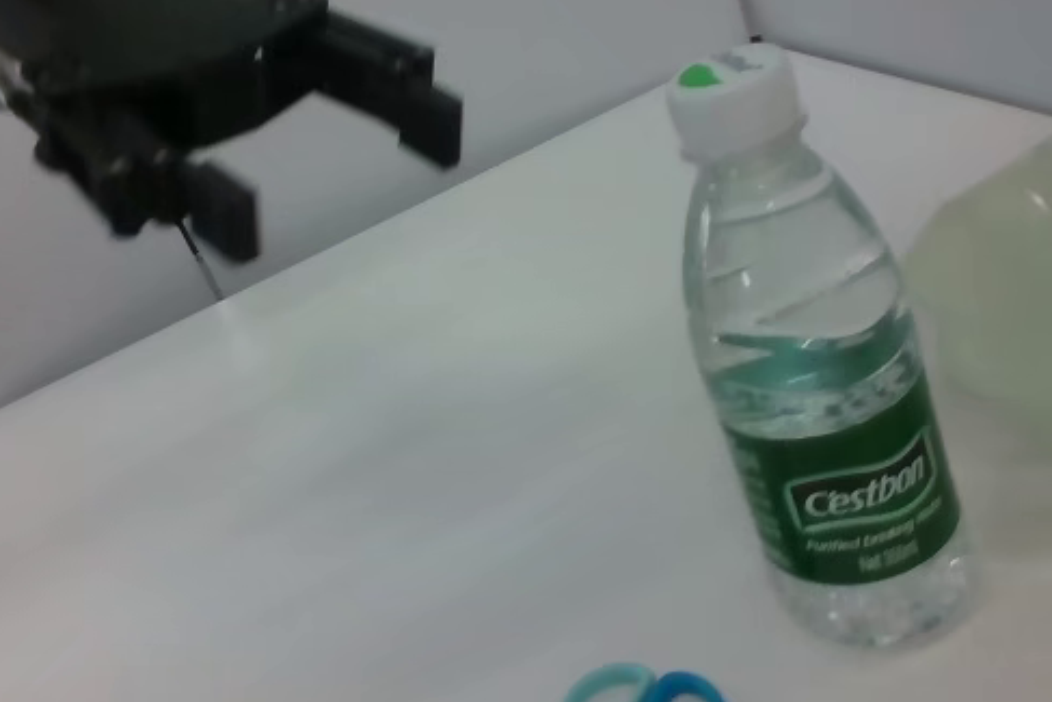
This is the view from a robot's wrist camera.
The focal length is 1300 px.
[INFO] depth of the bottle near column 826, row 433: 35 centimeters
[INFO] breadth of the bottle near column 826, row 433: 6 centimeters
